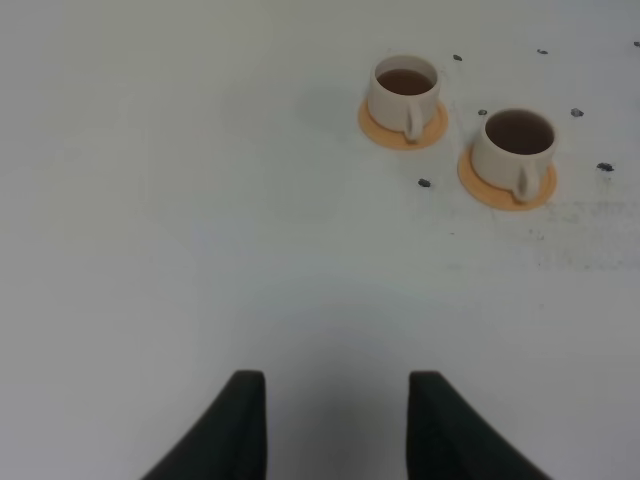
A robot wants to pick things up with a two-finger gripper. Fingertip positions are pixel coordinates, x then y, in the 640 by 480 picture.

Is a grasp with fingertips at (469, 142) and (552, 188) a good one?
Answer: Yes

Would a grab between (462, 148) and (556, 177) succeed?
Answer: Yes

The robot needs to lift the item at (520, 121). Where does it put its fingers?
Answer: [[460, 143], [563, 170]]

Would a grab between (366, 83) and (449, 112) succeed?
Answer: Yes

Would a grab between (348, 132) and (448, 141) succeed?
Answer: No

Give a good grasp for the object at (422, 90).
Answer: [[356, 91], [451, 100]]

